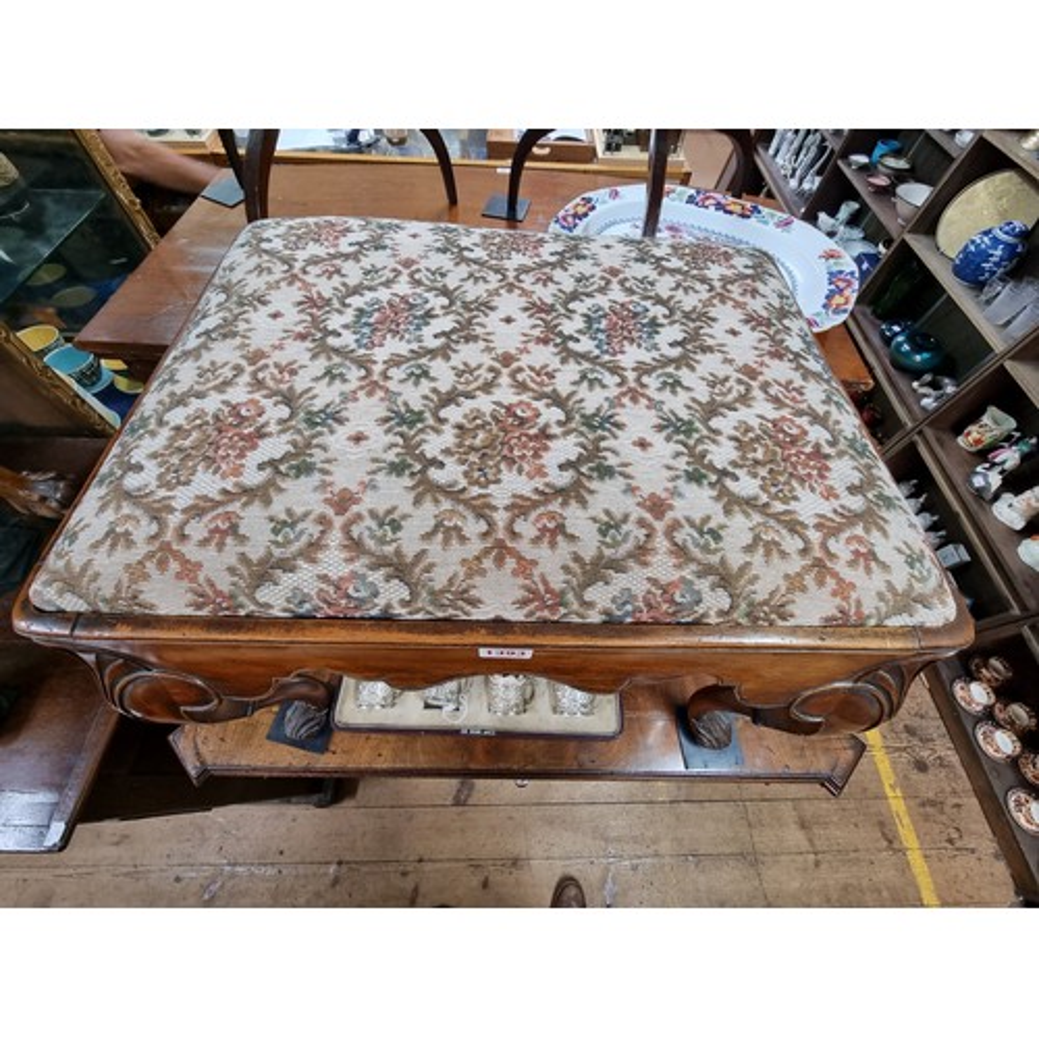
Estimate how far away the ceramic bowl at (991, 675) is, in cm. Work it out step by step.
Edges: (970, 672), (1013, 672)
Actual size ≈ 9.0 cm
Size in pixels = 1013 - 970 = 43 px
Focal length ≈ 570 px
Distance = focal length · actual size / size in pixels = 570 · 9.0 / 43 = 119.3 cm
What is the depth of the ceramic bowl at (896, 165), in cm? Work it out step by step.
Edges: (877, 166), (911, 166)
Actual size ≈ 10.0 cm
Size in pixels = 911 - 877 = 34 px
Distance = focal length · actual size / size in pixels = 570 · 10.0 / 34 = 167.6 cm
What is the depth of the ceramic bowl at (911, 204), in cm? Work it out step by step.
Edges: (928, 185), (898, 222)
Actual size ≈ 12.7 cm
Size in pixels = √((928 - 898)² + (222 - 185)²) = 48 px
Distance = focal length · actual size / size in pixels = 570 · 12.7 / 48 = 150.8 cm
